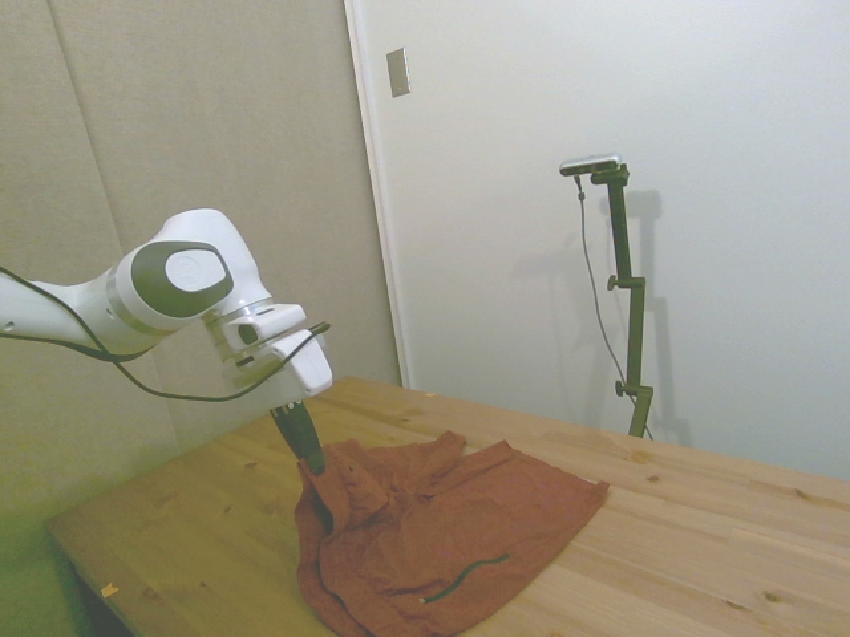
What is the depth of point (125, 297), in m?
0.52
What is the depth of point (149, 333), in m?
0.55
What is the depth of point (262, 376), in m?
0.63
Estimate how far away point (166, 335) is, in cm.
56.7
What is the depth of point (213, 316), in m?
0.60
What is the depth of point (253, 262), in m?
0.63
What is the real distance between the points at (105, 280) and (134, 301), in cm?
5.7
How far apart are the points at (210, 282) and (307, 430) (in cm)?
21.7
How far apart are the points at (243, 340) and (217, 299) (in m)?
0.06
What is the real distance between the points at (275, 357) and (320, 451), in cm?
14.3
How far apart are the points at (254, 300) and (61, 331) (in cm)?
19.6
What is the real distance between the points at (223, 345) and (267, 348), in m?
0.07
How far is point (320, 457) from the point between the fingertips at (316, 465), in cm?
1.3
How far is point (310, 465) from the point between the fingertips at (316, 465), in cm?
1.5
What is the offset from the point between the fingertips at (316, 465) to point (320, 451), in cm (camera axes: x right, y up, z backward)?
0.6, 1.8, 0.3
